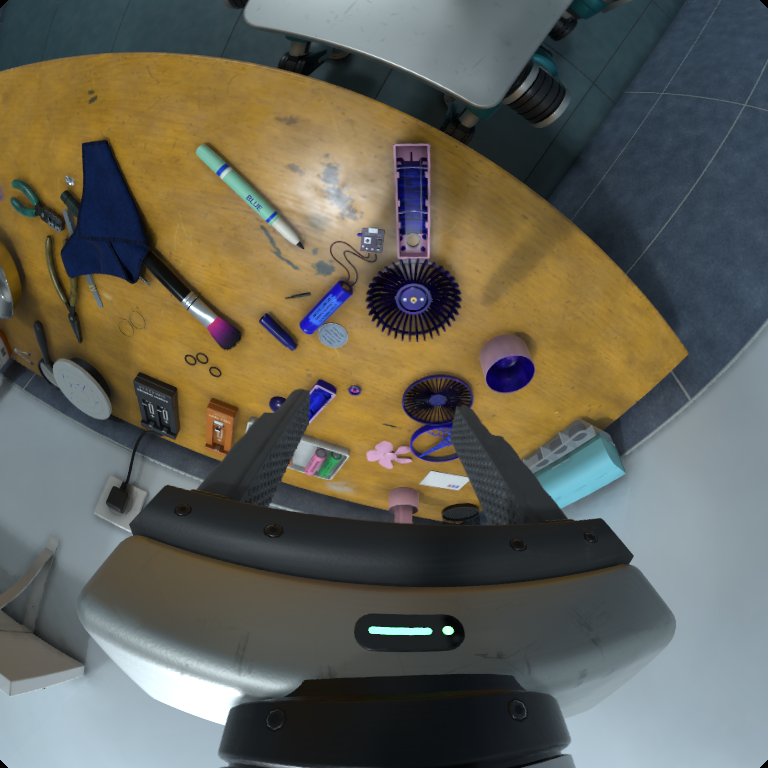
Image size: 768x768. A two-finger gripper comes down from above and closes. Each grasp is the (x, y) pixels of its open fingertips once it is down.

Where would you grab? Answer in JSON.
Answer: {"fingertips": [[363, 260], [443, 242]]}

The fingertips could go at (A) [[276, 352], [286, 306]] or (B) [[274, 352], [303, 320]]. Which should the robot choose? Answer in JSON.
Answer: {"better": "A", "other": "blocked"}

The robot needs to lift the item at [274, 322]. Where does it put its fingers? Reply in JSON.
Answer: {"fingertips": [[272, 338], [291, 319]]}

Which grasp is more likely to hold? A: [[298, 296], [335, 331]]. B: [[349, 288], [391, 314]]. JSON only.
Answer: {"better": "A", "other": "finger_hits_object"}

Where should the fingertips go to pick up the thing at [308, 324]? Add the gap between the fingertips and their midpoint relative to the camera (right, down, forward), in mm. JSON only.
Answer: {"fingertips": [[314, 287], [346, 312]], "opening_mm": 41, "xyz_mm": [-52, -81, 304]}

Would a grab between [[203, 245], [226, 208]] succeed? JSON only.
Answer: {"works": false, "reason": "misses"}

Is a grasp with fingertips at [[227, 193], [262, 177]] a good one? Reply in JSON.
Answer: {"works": true}

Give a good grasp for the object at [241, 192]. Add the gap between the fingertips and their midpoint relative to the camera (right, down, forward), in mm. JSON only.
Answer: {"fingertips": [[241, 207], [264, 180]], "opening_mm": 33, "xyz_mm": [-113, -163, 229]}

